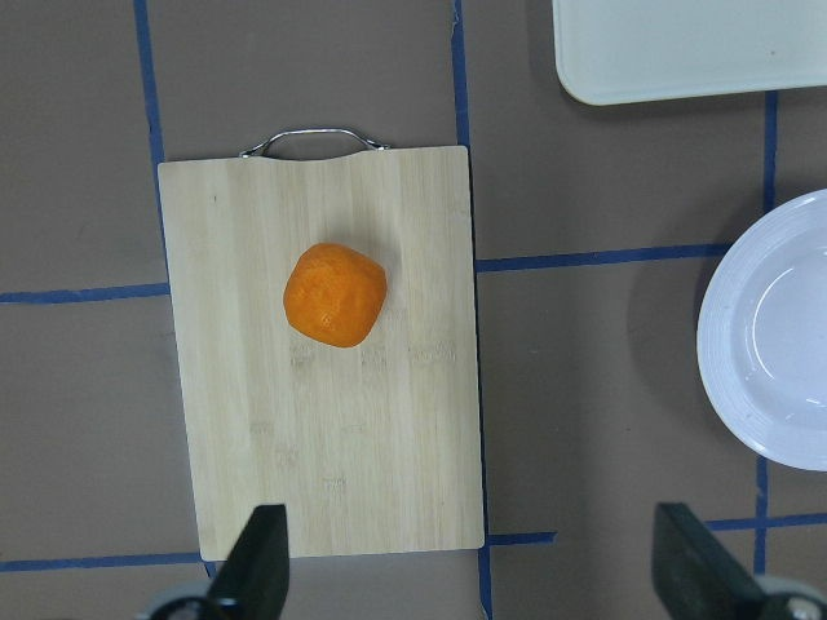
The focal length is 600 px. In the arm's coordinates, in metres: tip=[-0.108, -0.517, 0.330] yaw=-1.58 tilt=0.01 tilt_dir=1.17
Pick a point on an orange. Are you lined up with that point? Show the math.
Orange: pixel (337, 287)
Going straight down, the gripper lands at: (439, 339)
Error right in the image ≈ -0.069 m
Error up in the image ≈ 0.049 m
Image right, in the arm's axes = (cos(yaw), sin(yaw)) = (cos(-1.58), sin(-1.58)) = (-0.009, -1.000)
Image up, in the arm's axes = (-sin(yaw), cos(yaw)) = (1.000, -0.009)
Move = error right × image right + error up × image up = -0.069 × (-0.009, -1.000) + 0.049 × (1.000, -0.009) = (0.050, 0.069) m
New position = tip + move = (-0.108, -0.517) + (0.050, 0.069) = (-0.058, -0.448) m
Distance to move = √(0.050² + 0.069²) = 0.085 m
Lined up (within 0.02 m)? 0.085 ≥ 0.02, so no
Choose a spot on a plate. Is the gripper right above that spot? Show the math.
Plate: pixel (763, 326)
Going straight down, the gripper lands at: (439, 339)
Error right in the image ≈ 0.260 m
Error up in the image ≈ 0.005 m
Image right, in the arm's axes = (cos(yaw), sin(yaw)) = (cos(-1.58), sin(-1.58)) = (-0.009, -1.000)
Image up, in the arm's axes = (-sin(yaw), cos(yaw)) = (1.000, -0.009)
Move = error right × image right + error up × image up = 0.260 × (-0.009, -1.000) + 0.005 × (1.000, -0.009) = (0.003, -0.260) m
New position = tip + move = (-0.108, -0.517) + (0.003, -0.260) = (-0.105, -0.777) m
Distance to move = √(0.003² + (-0.260)²) = 0.260 m
Lined up (within 0.02 m)? 0.260 ≥ 0.02, so no
